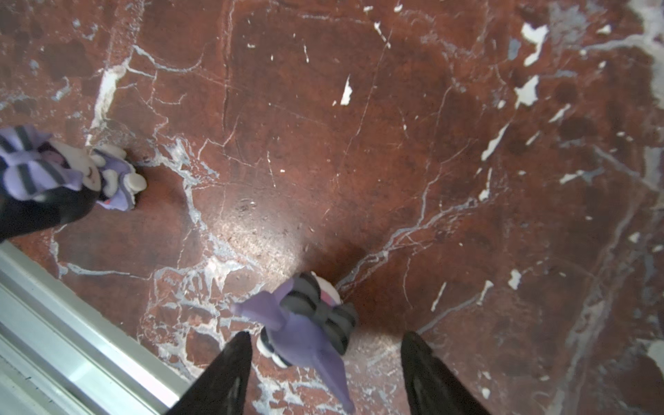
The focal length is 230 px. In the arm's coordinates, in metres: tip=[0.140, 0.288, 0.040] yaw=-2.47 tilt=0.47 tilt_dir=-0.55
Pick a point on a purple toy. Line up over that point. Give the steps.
Purple toy: at (309, 323)
Spot straight below the gripper: (321, 342)
Gap right in the image ≈ -0.003 m
Gap up in the image ≈ 0.011 m
Image right, in the arm's axes = (cos(yaw), sin(yaw)) = (cos(-2.47), sin(-2.47)) = (-0.783, -0.622)
Image up, in the arm's axes = (-sin(yaw), cos(yaw)) = (0.622, -0.783)
Move = gap right · image right + gap up · image up = -0.003 · (-0.783, -0.622) + 0.011 · (0.622, -0.783) = (0.009, -0.007) m
Target = tip + move = (0.140, 0.288) + (0.009, -0.007) = (0.149, 0.281) m
Length of the move = √(0.009² + (-0.007)²) = 0.011 m
Already lined up (within 0.02 m)? 0.011 < 0.02, so yes
